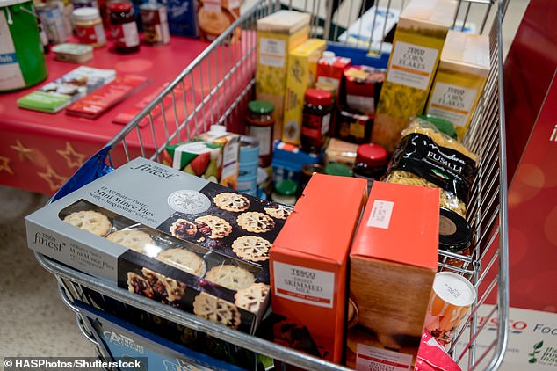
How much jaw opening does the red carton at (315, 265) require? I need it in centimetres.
7.4 centimetres
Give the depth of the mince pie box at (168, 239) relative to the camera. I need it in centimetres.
62.3 centimetres
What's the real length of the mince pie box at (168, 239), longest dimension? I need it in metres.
0.243 metres
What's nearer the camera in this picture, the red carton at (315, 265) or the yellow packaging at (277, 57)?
the red carton
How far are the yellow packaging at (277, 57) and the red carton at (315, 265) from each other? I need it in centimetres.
67.1 centimetres
